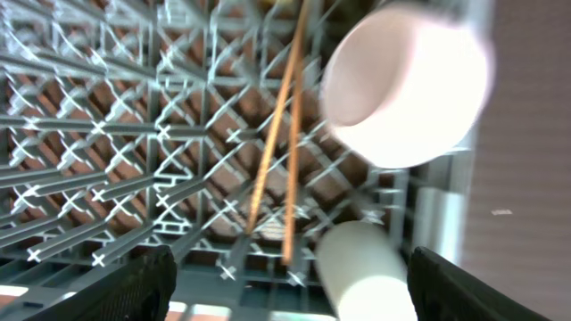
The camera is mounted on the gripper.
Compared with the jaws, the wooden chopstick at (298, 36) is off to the right.
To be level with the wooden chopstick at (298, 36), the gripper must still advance 23 centimetres.
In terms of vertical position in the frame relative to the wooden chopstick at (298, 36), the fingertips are further down.
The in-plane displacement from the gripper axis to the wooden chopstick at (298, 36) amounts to 1 centimetre right and 6 centimetres up.
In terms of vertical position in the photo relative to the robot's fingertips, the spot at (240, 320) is further down.
